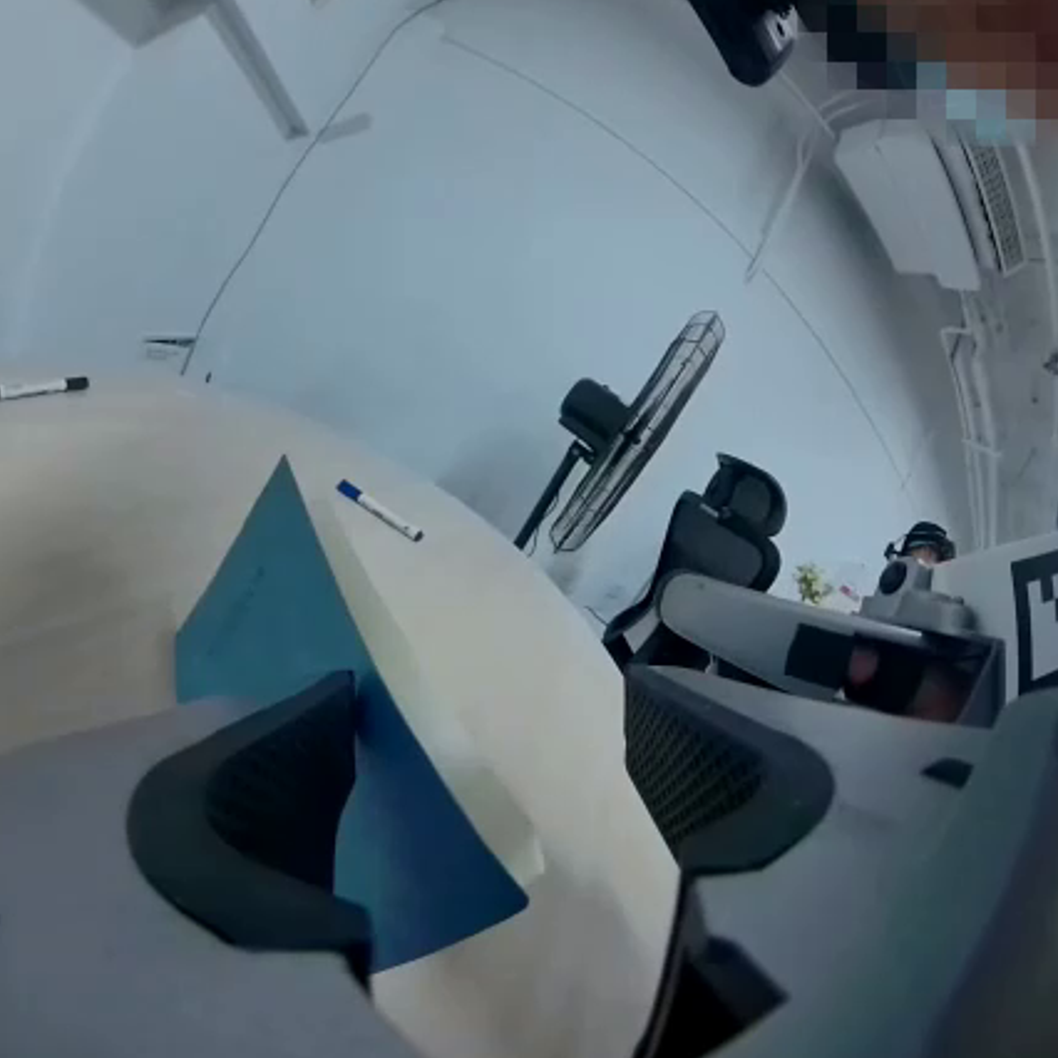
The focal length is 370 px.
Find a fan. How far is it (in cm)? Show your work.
Pixel: (619, 438)
Endpoints: (568, 398), (653, 453)
Span in the image = √((653 - 568)² + (453 - 398)²) = 101 px
True span ≈ 28.5 cm
Depth = focal length · true span / span in the image = 370 · 28.5 / 101 = 104.4 cm
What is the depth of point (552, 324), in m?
1.45
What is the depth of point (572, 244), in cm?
134.9
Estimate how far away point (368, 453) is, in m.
0.74
